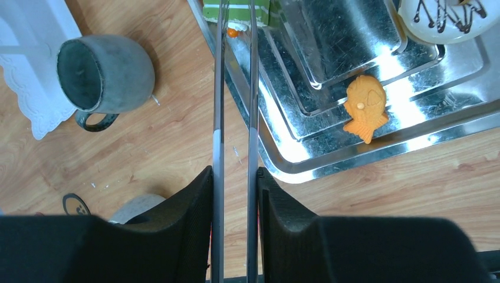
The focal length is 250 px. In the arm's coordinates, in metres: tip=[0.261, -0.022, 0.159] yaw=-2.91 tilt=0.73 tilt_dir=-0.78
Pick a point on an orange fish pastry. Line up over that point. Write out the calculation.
Orange fish pastry: at (365, 103)
Going straight down, the gripper lands at: (300, 125)
Gap right in the picture ≈ 0.063 m
Gap up in the picture ≈ 0.030 m
Picture right, in the arm's axes = (cos(yaw), sin(yaw)) = (cos(-2.91), sin(-2.91)) = (-0.973, -0.230)
Picture up, in the arm's axes = (-sin(yaw), cos(yaw)) = (0.230, -0.973)
Move = gap right × picture right + gap up × picture up = 0.063 × (-0.973, -0.230) + 0.030 × (0.230, -0.973) = (-0.054, -0.044) m
Goal = tip + move = (0.261, -0.022) + (-0.054, -0.044) = (0.207, -0.066) m
Length of the move = √((-0.054)² + (-0.044)²) = 0.070 m
Lined up to begin with (within 0.02 m)? 0.070 ≥ 0.02, so no
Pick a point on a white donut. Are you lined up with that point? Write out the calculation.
White donut: at (445, 22)
Going straight down, the gripper lands at: (300, 125)
Gap right in the picture ≈ 0.109 m
Gap up in the picture ≈ 0.092 m
Picture right, in the arm's axes = (cos(yaw), sin(yaw)) = (cos(-2.91), sin(-2.91)) = (-0.973, -0.230)
Picture up, in the arm's axes = (-sin(yaw), cos(yaw)) = (0.230, -0.973)
Move = gap right × picture right + gap up × picture up = 0.109 × (-0.973, -0.230) + 0.092 × (0.230, -0.973) = (-0.085, -0.115) m
Goal = tip + move = (0.261, -0.022) + (-0.085, -0.115) = (0.176, -0.137) m
Length of the move = √((-0.085)² + (-0.115)²) = 0.143 m
Lined up (within 0.02 m)? 0.143 ≥ 0.02, so no
